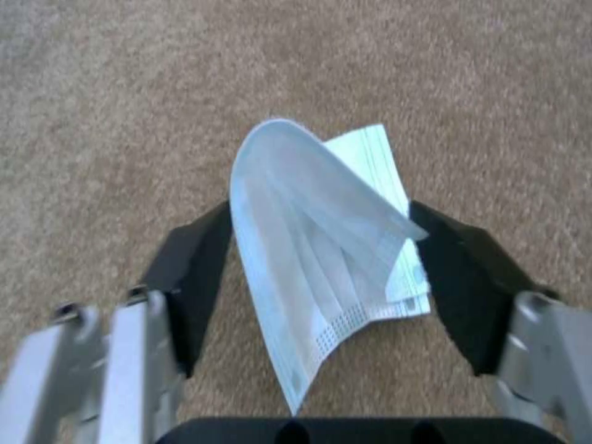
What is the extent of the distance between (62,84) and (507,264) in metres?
0.29

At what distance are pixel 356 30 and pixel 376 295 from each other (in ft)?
0.47

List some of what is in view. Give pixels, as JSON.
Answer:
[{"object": "pale blue face mask", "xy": [308, 246]}]

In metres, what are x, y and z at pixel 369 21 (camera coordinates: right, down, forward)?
(0.051, -0.108, 0.211)

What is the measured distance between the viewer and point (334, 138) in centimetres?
18.6

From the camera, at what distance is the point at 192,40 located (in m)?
0.22

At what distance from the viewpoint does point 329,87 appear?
0.20 metres

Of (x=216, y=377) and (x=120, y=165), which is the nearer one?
(x=216, y=377)

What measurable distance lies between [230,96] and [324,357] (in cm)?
14.2

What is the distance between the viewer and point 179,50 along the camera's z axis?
220mm

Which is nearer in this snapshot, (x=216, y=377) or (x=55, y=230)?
(x=216, y=377)

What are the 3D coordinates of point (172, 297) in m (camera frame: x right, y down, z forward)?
(-0.033, 0.015, 0.077)

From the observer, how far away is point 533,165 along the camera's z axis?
0.17 m

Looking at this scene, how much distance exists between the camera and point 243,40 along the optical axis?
0.22 metres

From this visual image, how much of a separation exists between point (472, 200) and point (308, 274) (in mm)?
99

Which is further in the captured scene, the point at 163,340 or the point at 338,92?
the point at 338,92

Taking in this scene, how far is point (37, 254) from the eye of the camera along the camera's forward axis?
18.1 centimetres

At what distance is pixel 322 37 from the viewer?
0.21 meters
